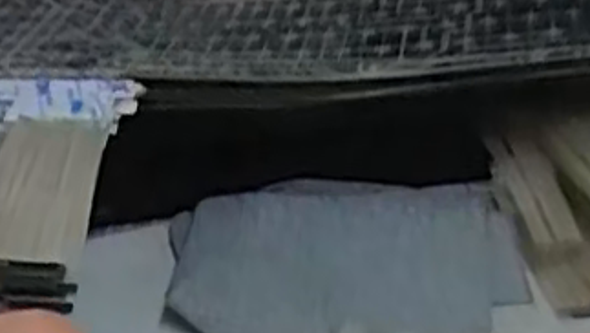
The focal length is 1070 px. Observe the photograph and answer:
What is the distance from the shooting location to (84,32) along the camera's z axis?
1.843 ft

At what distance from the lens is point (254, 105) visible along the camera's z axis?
0.51m

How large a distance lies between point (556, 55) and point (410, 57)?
66mm

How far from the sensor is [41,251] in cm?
42.4

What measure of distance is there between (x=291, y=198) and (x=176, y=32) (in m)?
0.10

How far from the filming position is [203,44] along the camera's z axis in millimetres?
533

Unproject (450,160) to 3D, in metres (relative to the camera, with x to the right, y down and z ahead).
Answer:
(0.079, -0.003, 0.549)

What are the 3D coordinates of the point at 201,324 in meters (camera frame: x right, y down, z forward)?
(-0.041, 0.069, 0.464)

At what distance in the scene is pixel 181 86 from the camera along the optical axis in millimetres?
508

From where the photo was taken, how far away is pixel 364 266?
515 millimetres

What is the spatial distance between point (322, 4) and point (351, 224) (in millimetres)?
116

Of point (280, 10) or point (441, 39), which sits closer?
point (441, 39)

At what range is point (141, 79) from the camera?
1.644ft

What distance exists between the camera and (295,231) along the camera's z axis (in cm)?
52.9

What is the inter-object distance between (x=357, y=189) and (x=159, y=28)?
13.0 centimetres

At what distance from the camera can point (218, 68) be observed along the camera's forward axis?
19.92 inches

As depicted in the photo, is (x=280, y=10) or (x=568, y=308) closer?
(x=568, y=308)

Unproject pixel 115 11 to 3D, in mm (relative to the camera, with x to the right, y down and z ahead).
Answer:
(-97, -83, 578)

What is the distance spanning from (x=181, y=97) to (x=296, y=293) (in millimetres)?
109

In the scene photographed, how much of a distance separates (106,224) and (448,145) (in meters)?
0.18
